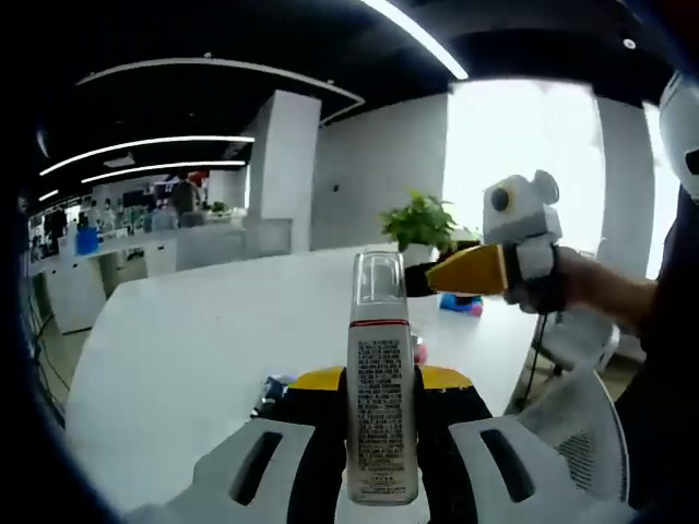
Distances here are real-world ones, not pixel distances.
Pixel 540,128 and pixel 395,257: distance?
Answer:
approx 2317 mm
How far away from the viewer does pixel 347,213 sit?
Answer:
I'd estimate 3017 mm.
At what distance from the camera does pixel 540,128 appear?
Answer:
The depth is 1376 mm.
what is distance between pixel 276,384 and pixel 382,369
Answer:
That's roughly 329 mm.
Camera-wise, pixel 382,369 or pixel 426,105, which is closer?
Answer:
Pixel 382,369.
